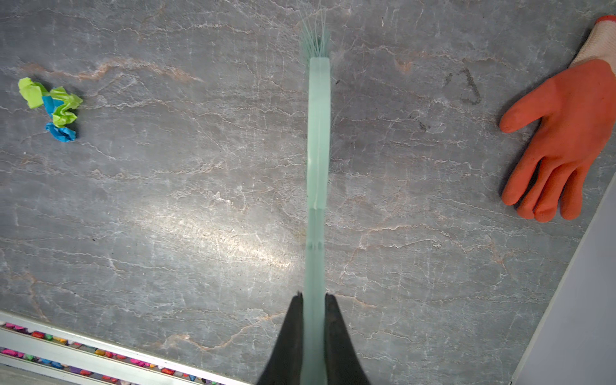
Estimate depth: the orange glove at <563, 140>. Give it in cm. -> The orange glove at <563, 140> sits about 24.0 centimetres away.
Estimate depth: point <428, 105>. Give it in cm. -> Point <428, 105> sits about 24.7 centimetres away.
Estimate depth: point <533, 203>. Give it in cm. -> Point <533, 203> sits about 25.6 centimetres away.
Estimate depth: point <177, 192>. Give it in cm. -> Point <177, 192> sits about 23.8 centimetres away.
